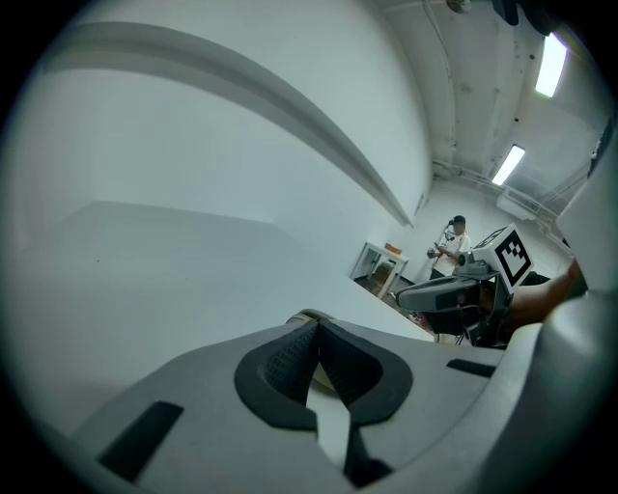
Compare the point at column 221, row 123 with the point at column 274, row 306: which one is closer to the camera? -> the point at column 274, row 306
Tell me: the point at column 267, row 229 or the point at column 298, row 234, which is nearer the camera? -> the point at column 267, row 229
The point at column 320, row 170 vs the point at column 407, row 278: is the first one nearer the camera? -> yes
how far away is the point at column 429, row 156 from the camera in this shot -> about 238.1 cm
